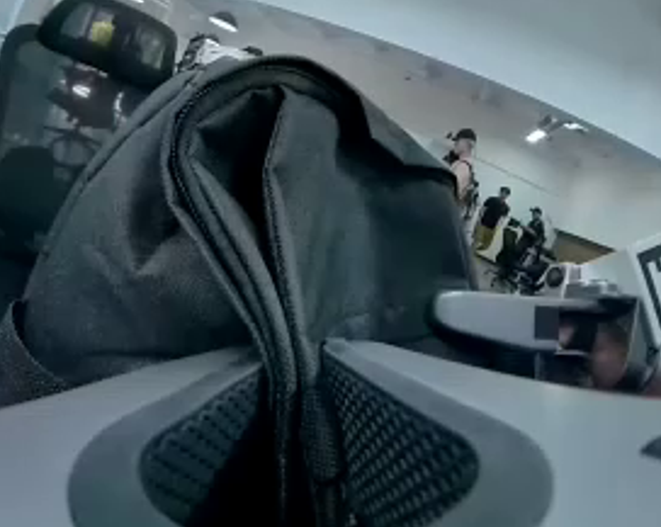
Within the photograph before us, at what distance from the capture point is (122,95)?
75.0 cm

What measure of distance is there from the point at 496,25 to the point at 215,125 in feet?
11.577

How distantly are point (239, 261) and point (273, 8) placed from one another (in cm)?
392.3

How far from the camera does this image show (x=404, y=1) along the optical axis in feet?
8.936

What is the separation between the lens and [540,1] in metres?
2.440

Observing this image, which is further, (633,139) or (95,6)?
(633,139)

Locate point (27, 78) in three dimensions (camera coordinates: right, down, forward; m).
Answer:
(-0.717, -0.399, 0.621)

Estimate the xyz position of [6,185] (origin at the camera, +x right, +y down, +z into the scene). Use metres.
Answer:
(-0.777, -0.144, 0.679)

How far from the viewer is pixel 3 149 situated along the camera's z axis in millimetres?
648

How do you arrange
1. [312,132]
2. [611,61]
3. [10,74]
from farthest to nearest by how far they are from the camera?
[611,61] > [10,74] > [312,132]

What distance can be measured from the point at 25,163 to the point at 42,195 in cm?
8.9

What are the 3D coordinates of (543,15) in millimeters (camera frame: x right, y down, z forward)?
(1917, -2005, 2486)

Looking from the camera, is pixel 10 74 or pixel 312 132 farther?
pixel 10 74

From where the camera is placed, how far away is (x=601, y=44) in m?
2.437

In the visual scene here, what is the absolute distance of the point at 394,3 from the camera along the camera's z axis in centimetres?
275.1

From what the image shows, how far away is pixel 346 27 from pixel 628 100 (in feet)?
8.642

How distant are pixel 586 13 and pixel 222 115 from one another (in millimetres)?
3792

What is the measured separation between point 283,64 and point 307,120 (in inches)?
0.82

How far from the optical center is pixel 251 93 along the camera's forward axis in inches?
4.12

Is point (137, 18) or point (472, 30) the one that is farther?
point (472, 30)

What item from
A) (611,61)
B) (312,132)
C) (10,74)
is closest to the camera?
(312,132)

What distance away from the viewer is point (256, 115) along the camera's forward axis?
0.107 m

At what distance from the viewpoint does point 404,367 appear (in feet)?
0.314
